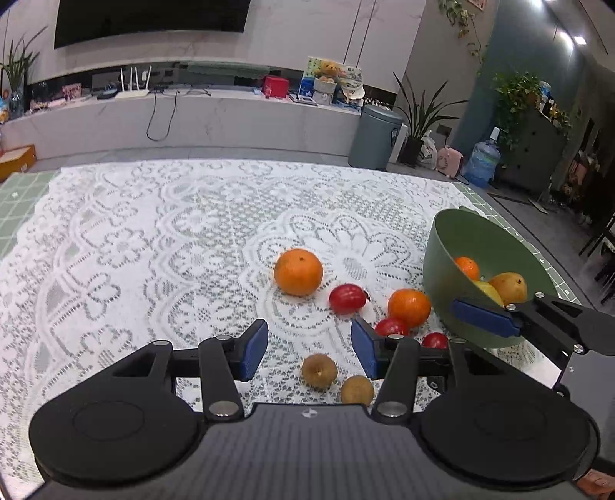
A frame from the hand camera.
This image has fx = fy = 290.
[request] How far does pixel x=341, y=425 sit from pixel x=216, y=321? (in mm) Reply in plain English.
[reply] The vector from pixel x=216, y=321 to pixel x=341, y=425 has a length of 207mm.
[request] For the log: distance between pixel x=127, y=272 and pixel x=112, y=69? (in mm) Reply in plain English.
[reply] Between pixel x=127, y=272 and pixel x=112, y=69, the distance is 1798mm.
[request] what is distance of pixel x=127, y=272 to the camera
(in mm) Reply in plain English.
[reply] Judging by eye, pixel x=127, y=272 is 253mm from the camera.
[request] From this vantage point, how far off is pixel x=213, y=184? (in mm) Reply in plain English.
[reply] In camera coordinates, pixel x=213, y=184 has a depth of 415mm.
